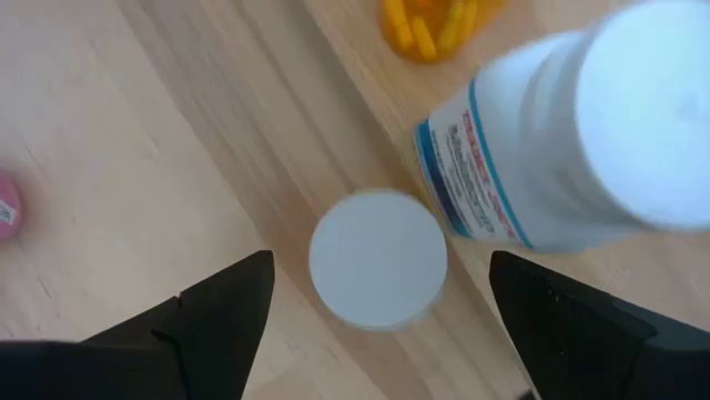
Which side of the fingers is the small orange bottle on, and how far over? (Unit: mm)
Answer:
right by 18 millimetres
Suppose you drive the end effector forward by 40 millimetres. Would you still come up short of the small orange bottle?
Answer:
yes
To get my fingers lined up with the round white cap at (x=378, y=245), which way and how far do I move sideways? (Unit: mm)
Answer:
left by 2 millimetres
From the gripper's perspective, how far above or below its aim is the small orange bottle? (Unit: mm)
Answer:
up by 70 millimetres
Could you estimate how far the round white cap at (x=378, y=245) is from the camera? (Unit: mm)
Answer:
approximately 114 millimetres
